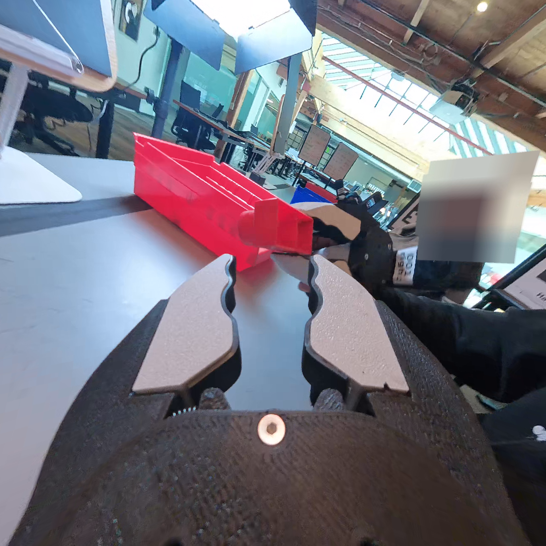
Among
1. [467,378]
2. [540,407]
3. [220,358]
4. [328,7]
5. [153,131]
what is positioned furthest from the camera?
[328,7]

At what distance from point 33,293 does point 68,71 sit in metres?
0.26

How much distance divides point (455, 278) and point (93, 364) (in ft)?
0.97

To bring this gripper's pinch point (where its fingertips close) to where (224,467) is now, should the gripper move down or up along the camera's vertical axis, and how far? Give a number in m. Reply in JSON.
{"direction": "down", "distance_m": 0.047}

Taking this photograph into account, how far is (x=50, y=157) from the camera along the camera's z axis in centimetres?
39.4

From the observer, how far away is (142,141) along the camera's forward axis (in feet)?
1.30

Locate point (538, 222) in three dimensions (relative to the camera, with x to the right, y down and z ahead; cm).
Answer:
(533.1, -100.9, 460.6)

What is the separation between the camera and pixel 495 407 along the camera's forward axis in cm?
131.1

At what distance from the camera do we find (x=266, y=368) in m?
0.25

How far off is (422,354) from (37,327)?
25.6 cm

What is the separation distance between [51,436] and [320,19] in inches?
235.59

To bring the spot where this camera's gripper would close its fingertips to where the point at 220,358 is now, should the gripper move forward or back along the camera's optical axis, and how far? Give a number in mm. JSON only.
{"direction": "back", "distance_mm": 75}

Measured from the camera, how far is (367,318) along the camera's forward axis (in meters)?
0.08

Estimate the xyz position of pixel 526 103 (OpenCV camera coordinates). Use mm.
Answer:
(3979, -2653, 3595)

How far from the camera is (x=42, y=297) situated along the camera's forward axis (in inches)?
7.83

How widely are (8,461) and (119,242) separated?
0.24 m

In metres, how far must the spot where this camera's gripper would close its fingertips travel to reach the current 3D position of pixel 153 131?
0.68

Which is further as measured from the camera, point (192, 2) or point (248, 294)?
point (192, 2)

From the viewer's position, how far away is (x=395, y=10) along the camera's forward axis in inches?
142.86

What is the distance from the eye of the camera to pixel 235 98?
4.68 metres

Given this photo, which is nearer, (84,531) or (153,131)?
(84,531)

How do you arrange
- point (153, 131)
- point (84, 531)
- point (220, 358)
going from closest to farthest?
point (84, 531)
point (220, 358)
point (153, 131)

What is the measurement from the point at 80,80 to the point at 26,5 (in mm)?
65

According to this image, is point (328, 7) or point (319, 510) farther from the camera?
point (328, 7)

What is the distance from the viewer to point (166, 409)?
0.06 metres

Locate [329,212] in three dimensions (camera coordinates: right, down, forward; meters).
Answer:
(0.053, -0.058, 0.218)

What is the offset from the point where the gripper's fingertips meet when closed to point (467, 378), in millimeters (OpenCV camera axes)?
(304, 174, 214)
